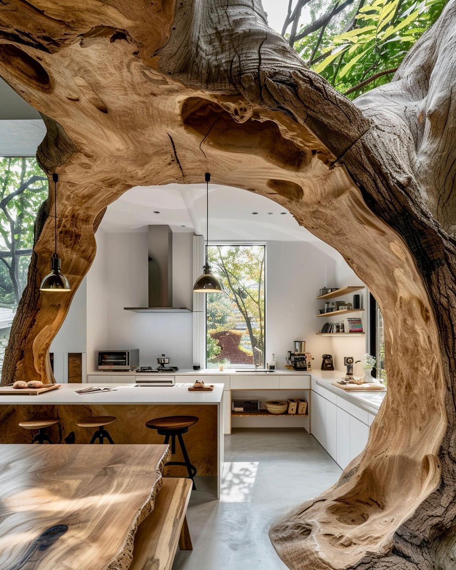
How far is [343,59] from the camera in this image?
2057 millimetres

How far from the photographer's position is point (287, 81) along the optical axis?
1.29 metres

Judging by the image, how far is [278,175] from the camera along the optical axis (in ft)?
6.35

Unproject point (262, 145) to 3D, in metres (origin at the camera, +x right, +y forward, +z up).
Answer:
(0.16, 1.80, 0.64)

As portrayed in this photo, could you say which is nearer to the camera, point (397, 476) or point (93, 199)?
point (397, 476)

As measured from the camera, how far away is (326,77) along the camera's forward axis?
215 centimetres

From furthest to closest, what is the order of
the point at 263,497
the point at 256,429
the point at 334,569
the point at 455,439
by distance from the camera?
the point at 256,429
the point at 263,497
the point at 334,569
the point at 455,439

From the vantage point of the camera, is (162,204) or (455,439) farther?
(162,204)

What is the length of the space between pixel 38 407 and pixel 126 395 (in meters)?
0.87

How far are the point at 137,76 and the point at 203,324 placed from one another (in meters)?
4.70

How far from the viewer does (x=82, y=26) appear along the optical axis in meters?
1.10

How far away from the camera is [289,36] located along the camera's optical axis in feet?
7.27

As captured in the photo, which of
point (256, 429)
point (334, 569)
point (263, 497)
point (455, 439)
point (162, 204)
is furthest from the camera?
point (256, 429)

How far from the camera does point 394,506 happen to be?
1.61 m

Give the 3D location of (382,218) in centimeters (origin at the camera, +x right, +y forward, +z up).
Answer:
(56, 143, 24)

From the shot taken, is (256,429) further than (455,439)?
Yes

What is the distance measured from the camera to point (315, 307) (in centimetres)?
598

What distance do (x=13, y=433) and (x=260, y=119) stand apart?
11.8 ft

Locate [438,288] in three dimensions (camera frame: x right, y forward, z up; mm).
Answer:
(724, 1345, -12)

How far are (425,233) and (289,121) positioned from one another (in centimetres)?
62

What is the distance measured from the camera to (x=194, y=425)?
12.2 feet

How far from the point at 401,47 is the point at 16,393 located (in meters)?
3.68

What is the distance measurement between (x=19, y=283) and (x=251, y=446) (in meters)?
3.45
